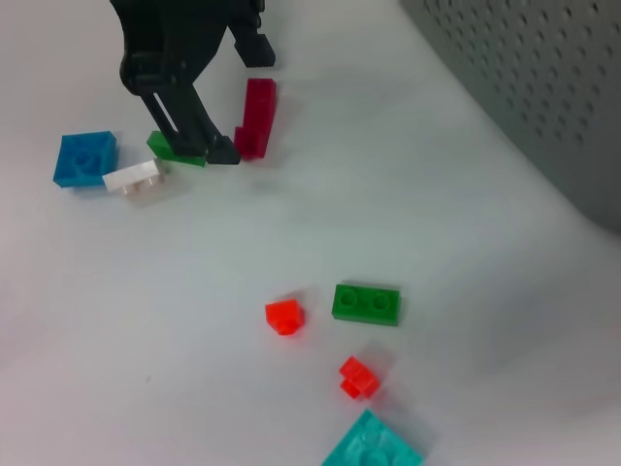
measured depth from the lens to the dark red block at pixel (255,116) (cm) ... 33.9
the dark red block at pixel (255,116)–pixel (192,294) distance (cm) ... 10.7
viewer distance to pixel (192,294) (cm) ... 31.4
